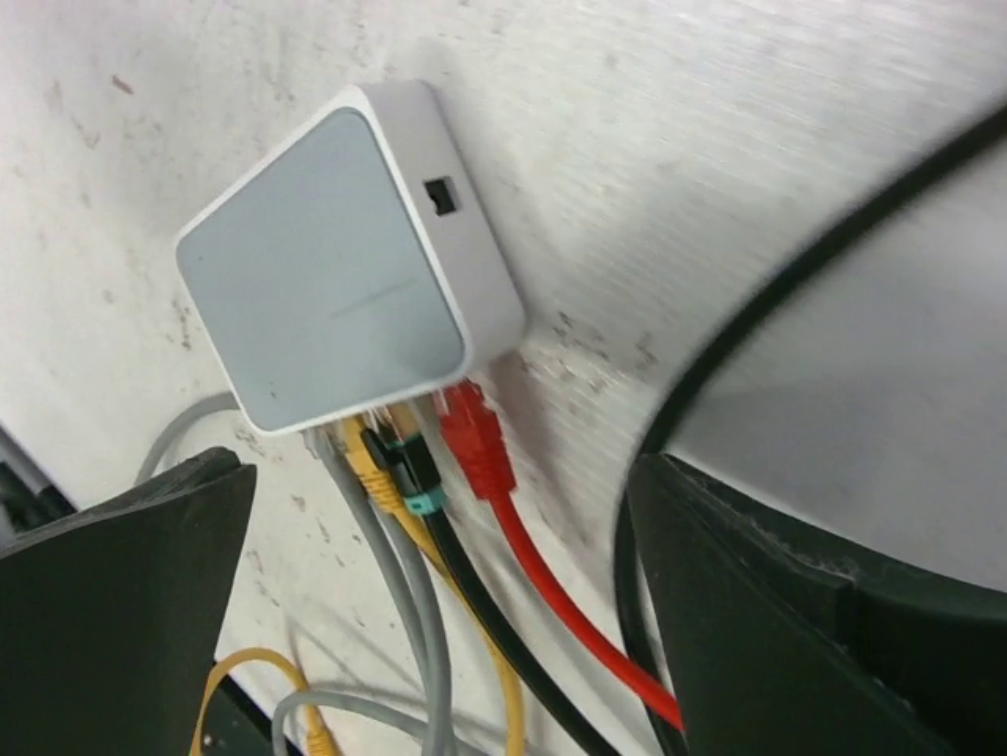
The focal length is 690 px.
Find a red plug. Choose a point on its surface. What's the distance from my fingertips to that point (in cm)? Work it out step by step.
Where the fingertips would meet: at (437, 461), depth: about 14.9 cm
Red plug: at (472, 432), depth: about 17.4 cm
Ahead = object depth - fingertip depth = 17.4 - 14.9 = 2.5 cm
Right of the fingertips: about 0.8 cm
Down from the fingertips: about -0.4 cm
Straight-line distance = sqrt(ahead^2 + right^2 + down^2) = sqrt(2.5^2 + 0.8^2 + (-0.4)^2) = 2.7 cm
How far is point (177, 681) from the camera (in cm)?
10.8
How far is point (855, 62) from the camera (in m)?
0.108
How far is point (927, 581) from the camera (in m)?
0.077
